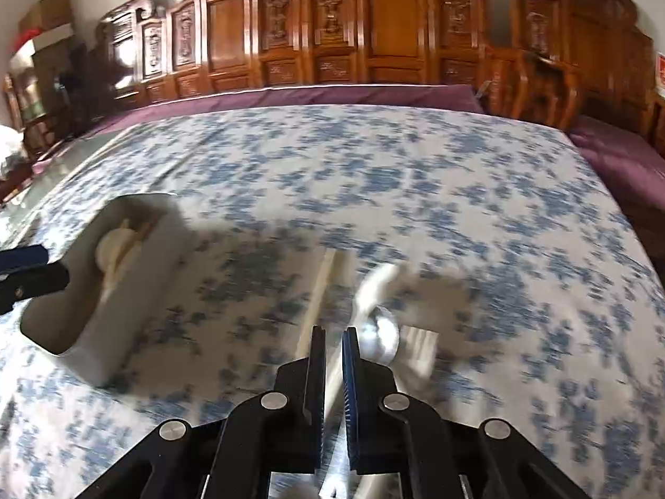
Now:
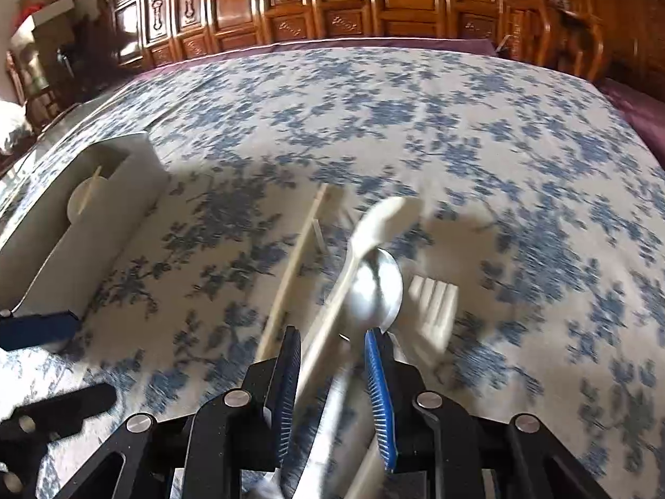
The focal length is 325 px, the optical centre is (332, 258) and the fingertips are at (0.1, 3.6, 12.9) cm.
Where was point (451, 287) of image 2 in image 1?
[432, 333]
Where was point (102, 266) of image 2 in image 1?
[142, 313]
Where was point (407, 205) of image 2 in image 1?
[400, 272]
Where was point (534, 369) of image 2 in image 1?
[495, 389]
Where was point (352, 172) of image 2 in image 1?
[352, 237]
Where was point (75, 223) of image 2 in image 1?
[115, 275]
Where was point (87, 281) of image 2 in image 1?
[130, 326]
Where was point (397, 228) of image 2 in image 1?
[391, 290]
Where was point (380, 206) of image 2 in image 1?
[378, 271]
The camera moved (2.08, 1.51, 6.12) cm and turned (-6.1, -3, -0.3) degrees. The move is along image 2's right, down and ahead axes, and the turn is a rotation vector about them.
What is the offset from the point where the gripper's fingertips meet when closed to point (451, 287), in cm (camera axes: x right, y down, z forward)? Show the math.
Same point in image 1: (432, 333)
Lens distortion: too large to triangulate
Estimated depth ≈ 14.9 cm
Right of the camera ≈ 5.7 cm
Down from the camera ≈ 1.4 cm
Offset = (right, down, depth) - fingertips = (5.7, 1.4, 14.9) - (0.1, 3.6, 12.9) = (5.6, -2.2, 2.0) cm
Between the fingers? no
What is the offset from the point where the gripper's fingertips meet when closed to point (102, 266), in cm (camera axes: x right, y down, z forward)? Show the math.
Same point in image 1: (142, 313)
Lens distortion: too large to triangulate
Estimated depth ≈ 20.8 cm
Right of the camera ≈ -18.0 cm
Down from the camera ≈ 0.6 cm
Offset = (right, down, depth) - fingertips = (-18.0, 0.6, 20.8) - (0.1, 3.6, 12.9) = (-18.1, -3.0, 7.9) cm
Between the fingers? no
